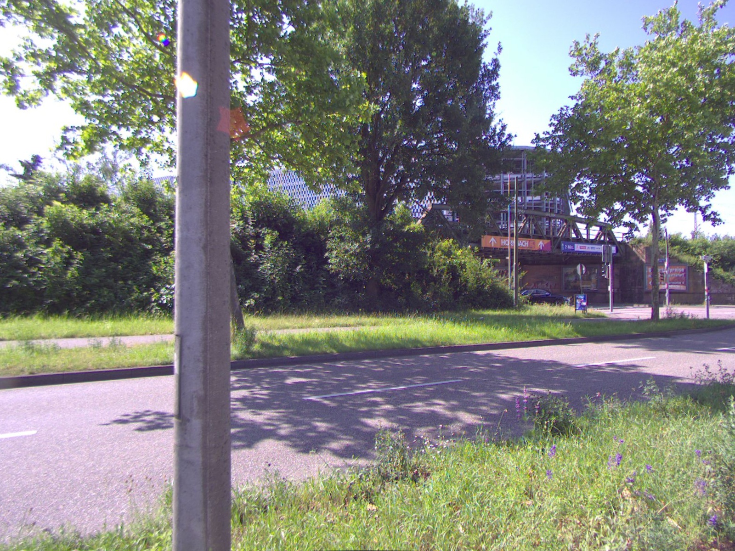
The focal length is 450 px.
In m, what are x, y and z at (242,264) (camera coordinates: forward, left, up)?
(23.58, 6.50, 0.53)

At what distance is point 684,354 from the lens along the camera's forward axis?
1034 cm

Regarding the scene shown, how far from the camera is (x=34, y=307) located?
17346 millimetres

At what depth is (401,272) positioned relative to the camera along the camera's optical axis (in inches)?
1102

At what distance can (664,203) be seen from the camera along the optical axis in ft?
74.6

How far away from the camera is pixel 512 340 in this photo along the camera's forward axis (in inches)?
503

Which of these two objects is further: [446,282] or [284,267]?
[446,282]

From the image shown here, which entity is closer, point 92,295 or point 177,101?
point 177,101

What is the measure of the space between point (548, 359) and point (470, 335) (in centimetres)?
309

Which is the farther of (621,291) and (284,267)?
(621,291)

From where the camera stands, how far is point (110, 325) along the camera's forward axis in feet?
49.2

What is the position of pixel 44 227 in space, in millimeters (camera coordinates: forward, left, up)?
(19808, 14153, 1993)

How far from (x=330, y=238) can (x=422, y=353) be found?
13355 millimetres

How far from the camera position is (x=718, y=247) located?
160ft

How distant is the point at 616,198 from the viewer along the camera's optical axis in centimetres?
2170

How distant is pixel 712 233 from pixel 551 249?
21.7 m

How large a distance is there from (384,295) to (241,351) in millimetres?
16047

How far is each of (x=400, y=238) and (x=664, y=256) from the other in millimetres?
38379

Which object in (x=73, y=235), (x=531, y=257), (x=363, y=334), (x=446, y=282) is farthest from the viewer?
(x=531, y=257)

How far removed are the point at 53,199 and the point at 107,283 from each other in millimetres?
6013

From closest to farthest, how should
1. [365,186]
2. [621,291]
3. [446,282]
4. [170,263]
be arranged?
[170,263] → [365,186] → [446,282] → [621,291]

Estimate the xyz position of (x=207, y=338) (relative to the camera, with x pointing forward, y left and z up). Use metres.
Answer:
(11.59, 4.09, -1.55)

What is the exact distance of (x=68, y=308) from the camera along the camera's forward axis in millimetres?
17871
